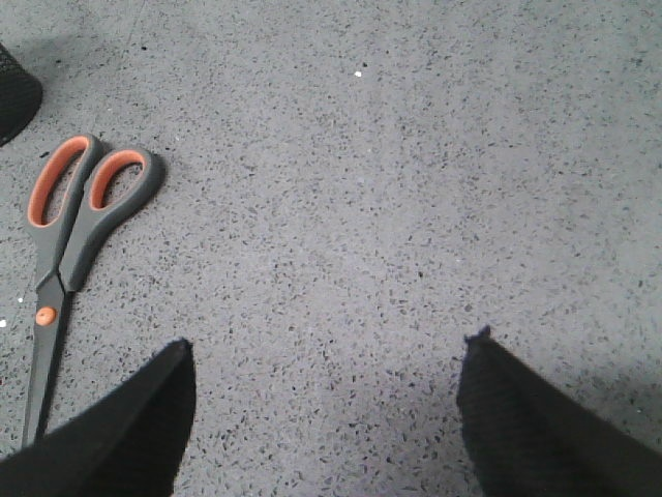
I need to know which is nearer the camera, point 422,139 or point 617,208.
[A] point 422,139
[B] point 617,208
[B]

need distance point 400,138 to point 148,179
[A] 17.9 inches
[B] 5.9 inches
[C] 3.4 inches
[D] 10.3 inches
[B]

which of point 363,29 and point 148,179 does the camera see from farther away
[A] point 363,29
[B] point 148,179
[A]

